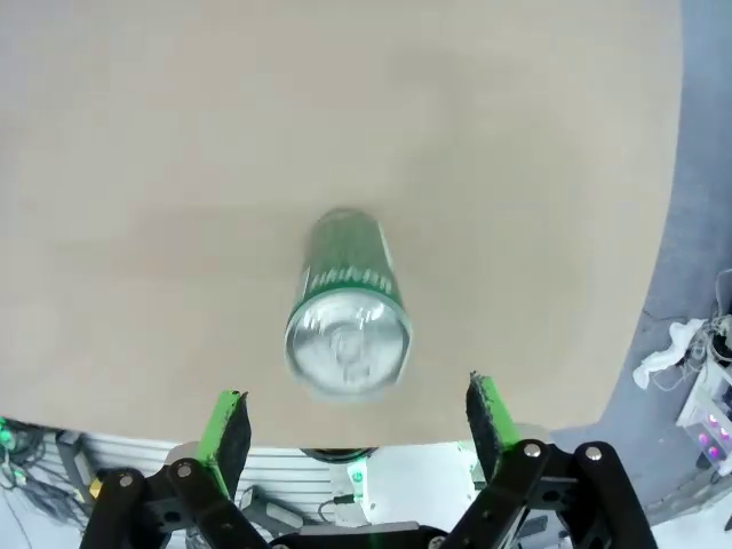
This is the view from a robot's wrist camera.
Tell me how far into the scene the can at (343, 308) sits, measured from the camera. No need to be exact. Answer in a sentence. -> The distance between the lens and the can at (343, 308) is 15 centimetres.
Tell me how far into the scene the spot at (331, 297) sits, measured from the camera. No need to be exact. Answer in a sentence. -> The distance between the lens and the spot at (331, 297) is 15 centimetres.
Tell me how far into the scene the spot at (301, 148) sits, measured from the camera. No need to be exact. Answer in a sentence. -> The distance between the lens and the spot at (301, 148) is 25 centimetres.
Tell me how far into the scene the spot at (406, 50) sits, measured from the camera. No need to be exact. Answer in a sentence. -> The distance between the lens and the spot at (406, 50) is 23 centimetres.
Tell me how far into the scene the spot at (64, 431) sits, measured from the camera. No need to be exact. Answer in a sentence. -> The distance between the lens and the spot at (64, 431) is 52 centimetres.
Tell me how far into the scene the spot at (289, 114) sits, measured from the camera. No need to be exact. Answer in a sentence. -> The distance between the lens and the spot at (289, 114) is 24 centimetres.
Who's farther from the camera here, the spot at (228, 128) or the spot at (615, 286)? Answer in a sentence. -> When the spot at (228, 128) and the spot at (615, 286) are compared by camera distance, the farther is the spot at (615, 286).
